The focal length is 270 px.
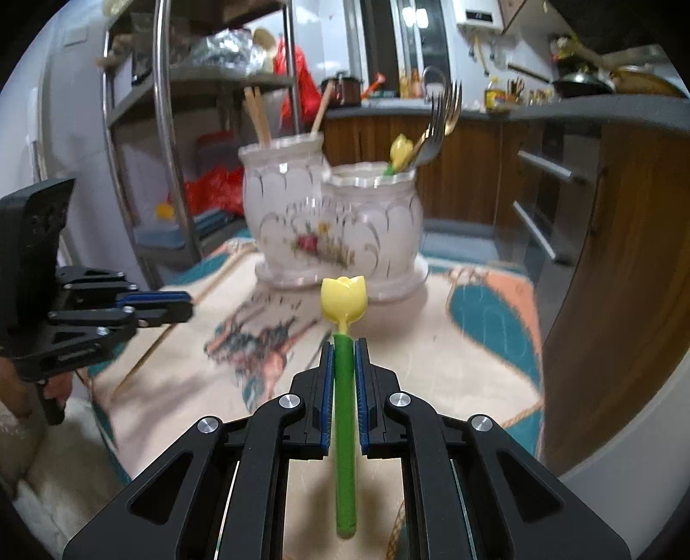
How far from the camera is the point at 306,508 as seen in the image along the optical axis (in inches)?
4.15

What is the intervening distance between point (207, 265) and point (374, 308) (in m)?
0.26

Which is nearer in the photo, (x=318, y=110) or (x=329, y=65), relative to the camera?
(x=318, y=110)

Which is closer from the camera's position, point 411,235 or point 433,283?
point 411,235

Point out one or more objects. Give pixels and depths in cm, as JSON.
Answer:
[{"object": "fork", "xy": [440, 121], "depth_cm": 18.1}, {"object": "metal shelf rack", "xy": [168, 142], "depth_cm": 39.8}, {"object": "holder", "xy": [335, 231], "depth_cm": 21.2}]

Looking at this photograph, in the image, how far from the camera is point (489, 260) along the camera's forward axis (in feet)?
4.26

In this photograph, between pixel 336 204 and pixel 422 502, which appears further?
pixel 336 204

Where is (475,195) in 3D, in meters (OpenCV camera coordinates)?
(0.772, -0.533, 1.388)

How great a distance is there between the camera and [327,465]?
12.8cm

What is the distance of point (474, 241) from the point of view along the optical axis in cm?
148.1

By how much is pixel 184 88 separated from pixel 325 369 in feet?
2.43

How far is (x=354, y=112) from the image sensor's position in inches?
52.95

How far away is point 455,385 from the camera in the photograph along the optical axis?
0.17m

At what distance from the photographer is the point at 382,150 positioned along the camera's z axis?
143.5cm

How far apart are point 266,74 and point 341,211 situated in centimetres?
73.2

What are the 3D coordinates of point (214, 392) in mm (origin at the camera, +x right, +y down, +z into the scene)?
(-100, 82, 174)

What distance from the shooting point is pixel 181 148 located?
2.441 feet

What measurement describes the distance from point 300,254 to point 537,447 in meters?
0.25
